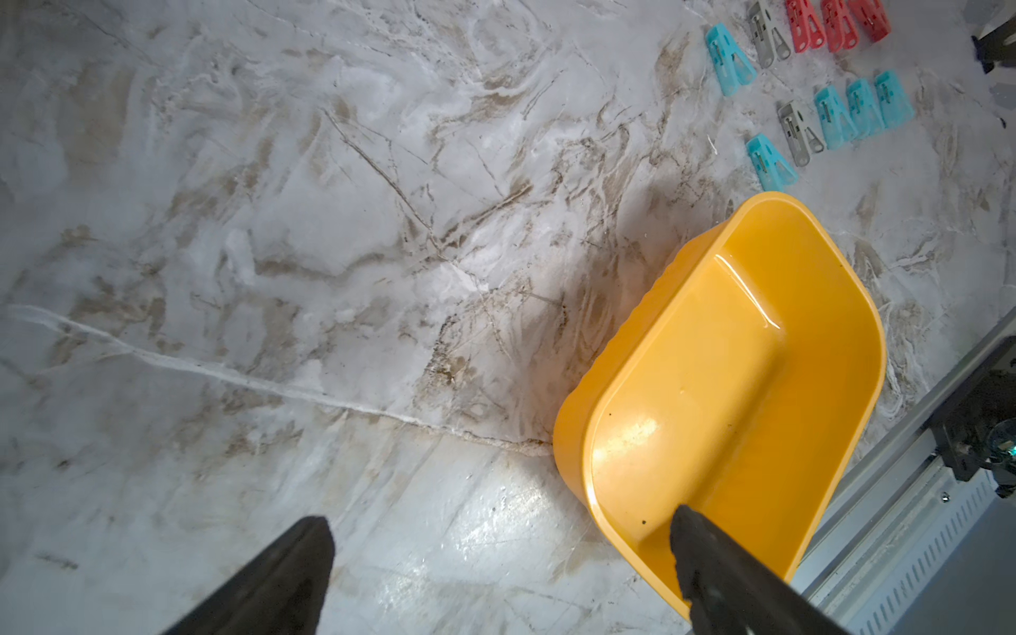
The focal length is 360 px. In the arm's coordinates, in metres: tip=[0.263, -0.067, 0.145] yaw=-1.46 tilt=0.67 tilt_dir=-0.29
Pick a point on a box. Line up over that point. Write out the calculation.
Box: pixel (730, 384)
Spot straight below the gripper: (440, 446)
Error right in the image ≈ 0.236 m
Error up in the image ≈ 0.034 m
Image right, in the arm's axes = (cos(yaw), sin(yaw)) = (cos(-1.46), sin(-1.46)) = (0.111, -0.994)
Image up, in the arm's axes = (-sin(yaw), cos(yaw)) = (0.994, 0.111)
Move = error right · image right + error up · image up = 0.236 · (0.111, -0.994) + 0.034 · (0.994, 0.111) = (0.060, -0.231) m
Target = tip + move = (0.263, -0.067) + (0.060, -0.231) = (0.323, -0.298) m
Length of the move = √(0.060² + (-0.231)²) = 0.239 m
Lined up already (within 0.02 m)? 0.239 ≥ 0.02, so no
